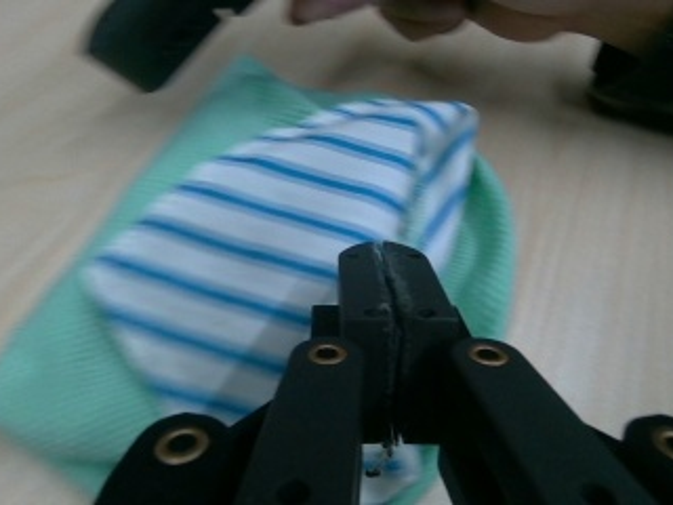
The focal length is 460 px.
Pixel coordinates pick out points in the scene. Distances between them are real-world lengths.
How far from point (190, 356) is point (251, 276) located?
0.027 metres

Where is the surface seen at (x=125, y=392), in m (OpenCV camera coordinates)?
(-0.057, 0.038, 0.123)

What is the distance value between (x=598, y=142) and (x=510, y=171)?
5.9 cm

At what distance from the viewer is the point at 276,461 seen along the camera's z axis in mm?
51

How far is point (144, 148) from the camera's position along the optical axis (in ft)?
0.615

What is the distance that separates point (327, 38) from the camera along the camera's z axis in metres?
0.246

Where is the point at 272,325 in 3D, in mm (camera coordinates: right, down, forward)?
(-15, 17, 109)

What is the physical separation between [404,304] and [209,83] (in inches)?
6.92

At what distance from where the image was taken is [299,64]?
23.1 cm

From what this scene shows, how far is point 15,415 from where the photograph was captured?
120 millimetres

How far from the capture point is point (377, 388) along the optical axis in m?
0.077

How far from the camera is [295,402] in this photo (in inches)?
2.37

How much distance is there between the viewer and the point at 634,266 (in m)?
0.189

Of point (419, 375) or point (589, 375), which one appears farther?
point (589, 375)

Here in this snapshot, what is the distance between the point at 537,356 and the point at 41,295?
6.68 inches

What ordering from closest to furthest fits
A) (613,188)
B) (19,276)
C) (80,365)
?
(80,365) → (19,276) → (613,188)

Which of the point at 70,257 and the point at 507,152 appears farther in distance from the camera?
the point at 507,152
